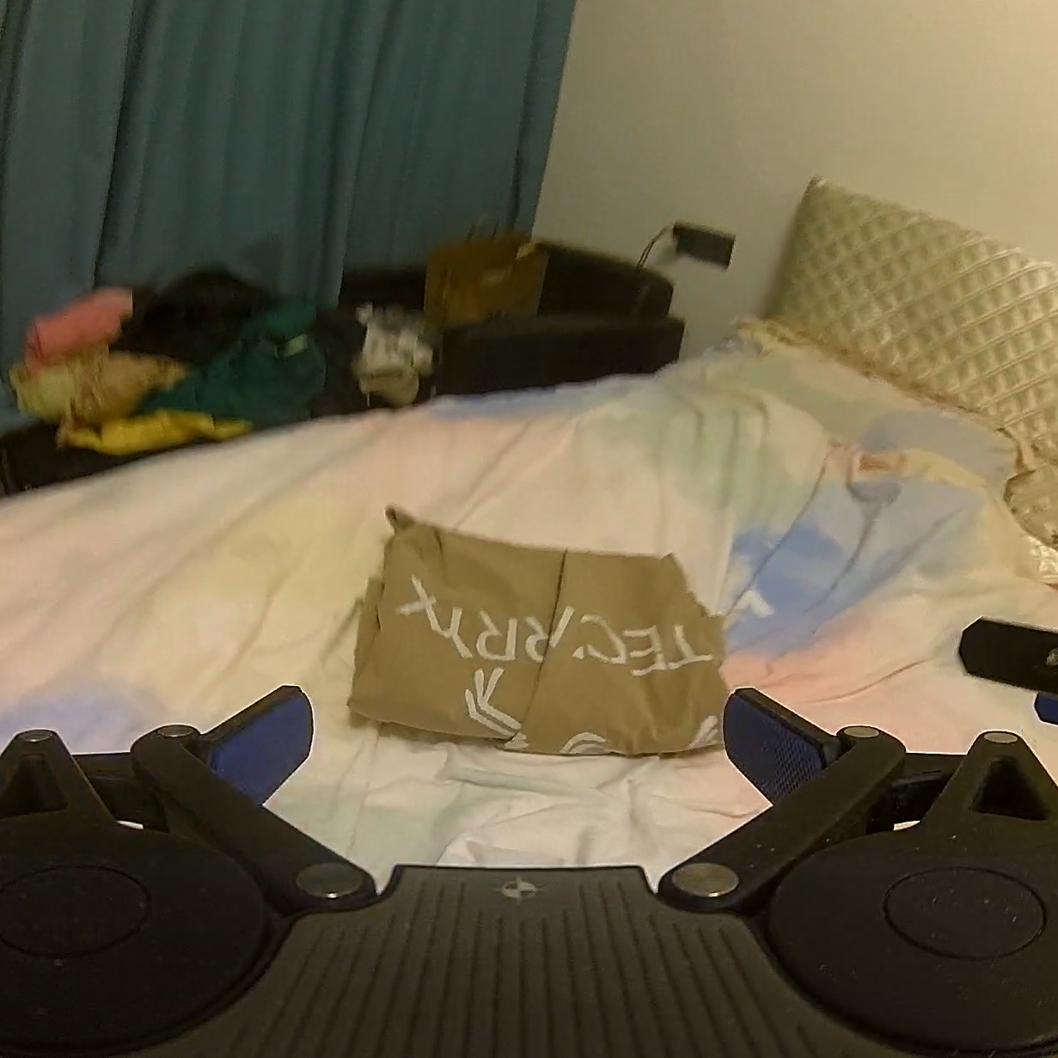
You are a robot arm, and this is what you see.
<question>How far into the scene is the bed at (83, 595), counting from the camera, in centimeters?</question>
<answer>Somewhere near 44.4 cm.</answer>
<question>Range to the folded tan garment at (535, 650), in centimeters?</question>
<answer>Its depth is about 47.2 cm.</answer>
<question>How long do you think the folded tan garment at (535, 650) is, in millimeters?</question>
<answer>Best guess, 287 mm.</answer>
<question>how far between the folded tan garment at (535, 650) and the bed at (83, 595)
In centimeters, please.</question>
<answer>Around 37.7 cm.</answer>
